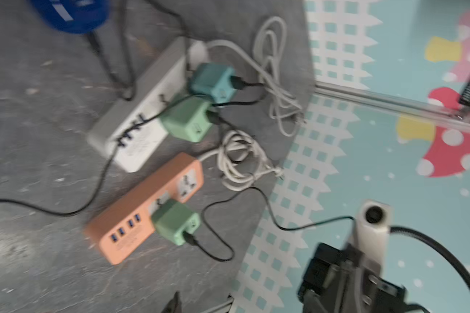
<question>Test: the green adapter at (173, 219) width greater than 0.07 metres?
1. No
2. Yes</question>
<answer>1</answer>
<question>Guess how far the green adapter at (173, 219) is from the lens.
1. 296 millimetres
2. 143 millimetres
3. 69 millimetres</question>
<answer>1</answer>
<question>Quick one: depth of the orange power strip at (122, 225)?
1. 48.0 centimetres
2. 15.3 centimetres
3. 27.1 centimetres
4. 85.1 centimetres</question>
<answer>3</answer>
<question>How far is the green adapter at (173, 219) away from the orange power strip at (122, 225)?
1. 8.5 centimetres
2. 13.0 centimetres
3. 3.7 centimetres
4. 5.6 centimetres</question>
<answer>4</answer>
